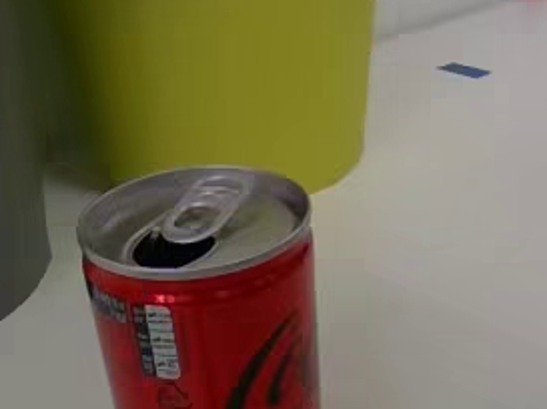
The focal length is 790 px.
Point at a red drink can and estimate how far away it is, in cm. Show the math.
Position in the image: (211, 379)
Edge pixels: (110, 390), (318, 372)
Apparent size = sqrt((318 - 110)^2 + (390 - 372)^2) = 209 px
Real size ≈ 4.9 cm
Depth = focal length * real size / apparent size = 790 * 4.9 / 209 = 18.5 cm
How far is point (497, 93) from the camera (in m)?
0.541
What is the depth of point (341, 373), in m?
0.288
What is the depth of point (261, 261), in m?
0.160
